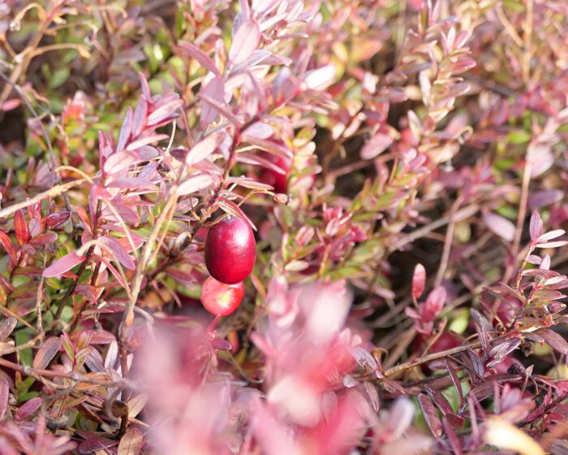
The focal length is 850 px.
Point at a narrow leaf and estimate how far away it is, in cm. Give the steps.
Pixel: (63, 265)
Edges: (43, 275), (83, 256)
Apparent size = √((83 - 43)² + (275 - 256)²) = 44 px
Physical size ≈ 1.2 cm
Depth = focal length × physical size / apparent size = 850 × 1.2 / 44 = 23.2 cm
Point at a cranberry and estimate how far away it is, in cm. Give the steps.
Pixel: (230, 250)
Edges: (228, 283), (233, 217)
Apparent size = √((233 - 228)² + (283 - 217)²) = 66 px
Physical size ≈ 1.9 cm
Depth = focal length × physical size / apparent size = 850 × 1.9 / 66 = 24.5 cm
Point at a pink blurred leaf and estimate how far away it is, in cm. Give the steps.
Pixel: (244, 41)
Edges: (234, 64), (254, 20)
Apparent size = √((254 - 234)² + (64 - 20)²) = 48 px
Physical size ≈ 1.2 cm
Depth = focal length × physical size / apparent size = 850 × 1.2 / 48 = 21.2 cm
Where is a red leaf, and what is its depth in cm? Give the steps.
Pixel: (214, 94)
Edges: (205, 125), (217, 76)
Apparent size = √((217 - 205)² + (125 - 76)²) = 50 px
Physical size ≈ 1.2 cm
Depth = focal length × physical size / apparent size = 850 × 1.2 / 50 = 20.4 cm
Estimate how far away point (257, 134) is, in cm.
20.8
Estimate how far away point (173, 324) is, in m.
0.273
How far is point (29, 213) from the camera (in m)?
0.239
